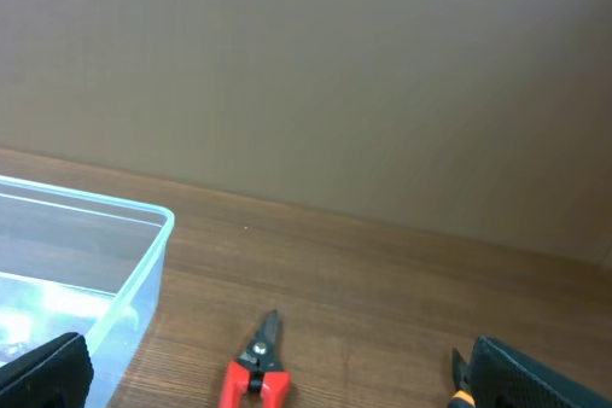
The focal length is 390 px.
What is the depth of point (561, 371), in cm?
39.0
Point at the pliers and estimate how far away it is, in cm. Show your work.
Position in the image: (256, 374)
Edge pixels: (228, 366), (290, 377)
Size in the image = sqrt((290 - 228)**2 + (377 - 366)**2) = 63 px
Actual size ~ 4.9 cm
Distance = focal length * actual size / size in the image = 390 * 4.9 / 63 = 30.3 cm
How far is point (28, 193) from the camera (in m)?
0.336
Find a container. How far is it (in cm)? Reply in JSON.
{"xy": [31, 256], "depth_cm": 36.0}
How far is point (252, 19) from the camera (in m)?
0.528
